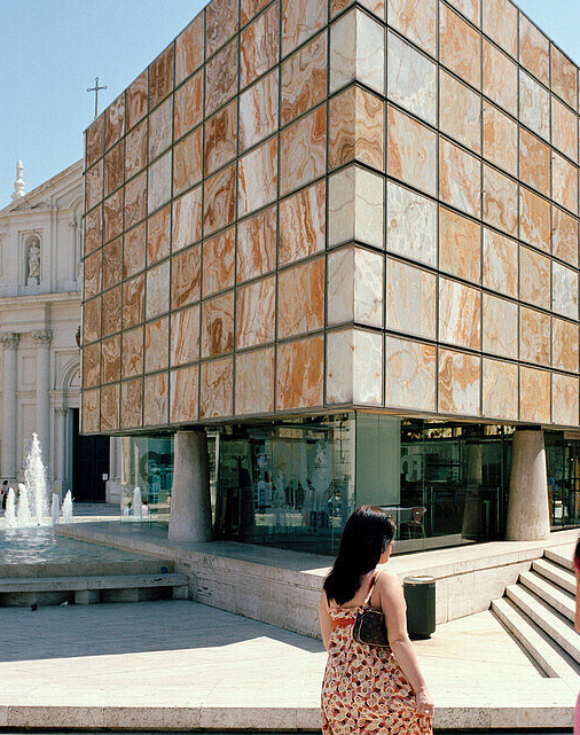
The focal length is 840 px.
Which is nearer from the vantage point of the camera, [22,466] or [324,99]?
[324,99]

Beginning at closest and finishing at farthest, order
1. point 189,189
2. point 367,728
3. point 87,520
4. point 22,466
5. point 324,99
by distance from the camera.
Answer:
point 367,728 < point 324,99 < point 189,189 < point 87,520 < point 22,466

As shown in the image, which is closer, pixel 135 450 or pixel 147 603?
pixel 147 603

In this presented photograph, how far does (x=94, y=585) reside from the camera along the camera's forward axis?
14187 millimetres

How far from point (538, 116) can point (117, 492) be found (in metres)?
27.7

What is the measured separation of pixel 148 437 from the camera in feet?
67.6

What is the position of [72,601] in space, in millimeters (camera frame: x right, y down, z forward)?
(-3612, 3917, 14249)

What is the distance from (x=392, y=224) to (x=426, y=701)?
916 centimetres

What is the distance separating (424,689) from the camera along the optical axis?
3.85m

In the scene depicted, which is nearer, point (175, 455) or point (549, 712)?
point (549, 712)

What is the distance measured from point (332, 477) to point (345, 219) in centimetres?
393

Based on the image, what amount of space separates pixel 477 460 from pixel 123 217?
9.64 metres

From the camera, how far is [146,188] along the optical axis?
18.4 meters

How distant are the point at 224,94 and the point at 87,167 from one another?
25.8 feet

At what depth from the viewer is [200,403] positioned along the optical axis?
15545 mm

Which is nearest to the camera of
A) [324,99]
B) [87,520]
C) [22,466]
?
[324,99]

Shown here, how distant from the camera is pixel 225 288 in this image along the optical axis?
14.8 metres

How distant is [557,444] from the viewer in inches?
724

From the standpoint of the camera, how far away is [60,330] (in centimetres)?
4517

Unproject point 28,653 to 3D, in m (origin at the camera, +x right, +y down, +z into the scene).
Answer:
(-3.09, 3.39, 10.11)

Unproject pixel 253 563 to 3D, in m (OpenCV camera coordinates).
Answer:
(-0.55, 3.02, 12.89)

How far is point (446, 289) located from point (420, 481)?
3163mm

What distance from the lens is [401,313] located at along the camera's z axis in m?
12.2
